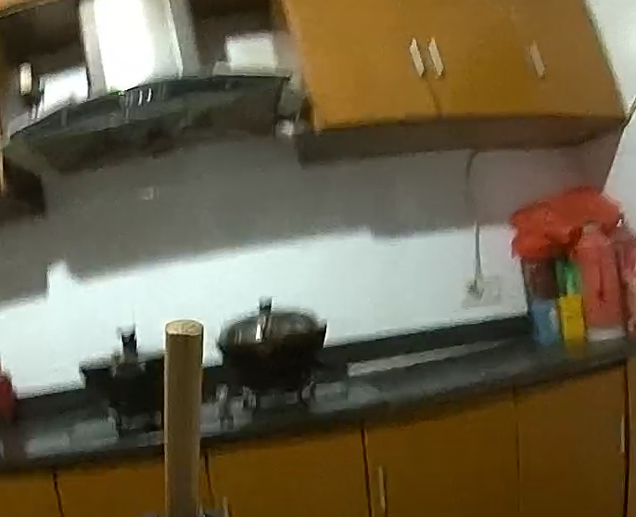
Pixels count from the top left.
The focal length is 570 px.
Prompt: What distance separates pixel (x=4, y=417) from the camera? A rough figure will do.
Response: ~1.7m

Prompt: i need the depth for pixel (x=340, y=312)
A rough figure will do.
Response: ~1.9m

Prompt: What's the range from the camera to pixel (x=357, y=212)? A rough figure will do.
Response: ~2.0m

